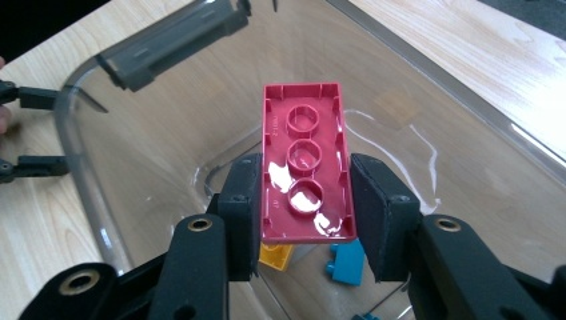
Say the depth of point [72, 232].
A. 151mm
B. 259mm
B
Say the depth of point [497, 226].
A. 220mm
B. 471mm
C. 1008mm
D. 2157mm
A
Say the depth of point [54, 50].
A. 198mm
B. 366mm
B
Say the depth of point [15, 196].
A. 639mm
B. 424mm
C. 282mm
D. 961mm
C
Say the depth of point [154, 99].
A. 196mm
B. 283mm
A
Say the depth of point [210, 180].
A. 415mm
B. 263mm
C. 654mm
B
